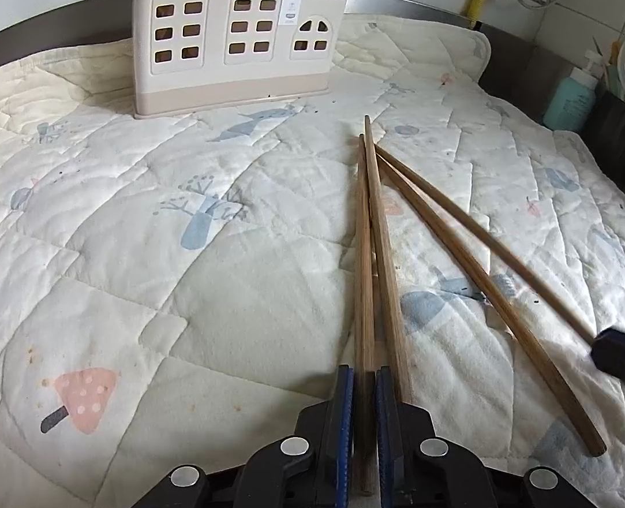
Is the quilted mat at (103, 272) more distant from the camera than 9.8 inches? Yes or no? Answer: No.
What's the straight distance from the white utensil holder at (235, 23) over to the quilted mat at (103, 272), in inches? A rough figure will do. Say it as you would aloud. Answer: Nine inches.
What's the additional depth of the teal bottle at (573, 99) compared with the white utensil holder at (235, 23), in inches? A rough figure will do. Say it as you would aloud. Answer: Six inches.
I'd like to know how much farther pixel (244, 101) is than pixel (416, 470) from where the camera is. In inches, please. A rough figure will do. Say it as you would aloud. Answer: Nine inches.
